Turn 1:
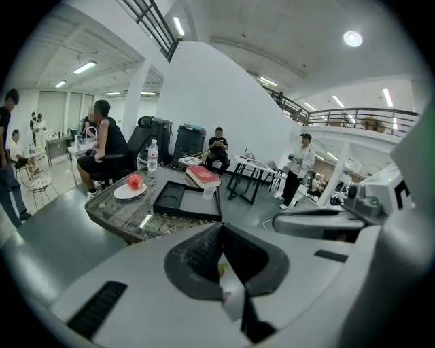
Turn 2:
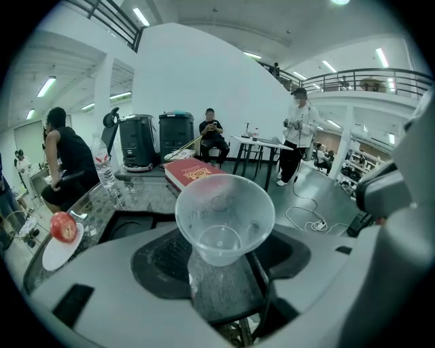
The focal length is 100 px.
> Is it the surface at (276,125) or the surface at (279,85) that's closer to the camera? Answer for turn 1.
surface at (276,125)
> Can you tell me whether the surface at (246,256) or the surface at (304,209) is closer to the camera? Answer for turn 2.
surface at (246,256)
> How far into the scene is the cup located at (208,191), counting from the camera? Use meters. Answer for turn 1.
0.55
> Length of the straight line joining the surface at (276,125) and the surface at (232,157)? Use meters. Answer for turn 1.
1.62
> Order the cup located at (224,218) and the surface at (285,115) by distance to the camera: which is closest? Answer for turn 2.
cup located at (224,218)
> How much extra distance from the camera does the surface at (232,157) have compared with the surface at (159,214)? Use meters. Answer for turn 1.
2.52
